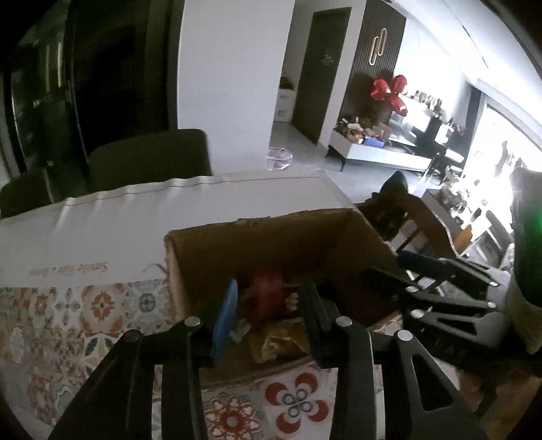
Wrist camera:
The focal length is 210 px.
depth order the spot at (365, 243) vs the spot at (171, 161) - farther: the spot at (171, 161)
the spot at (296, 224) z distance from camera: 24.4 cm
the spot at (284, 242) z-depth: 26.0 cm
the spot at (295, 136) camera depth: 284.7 cm
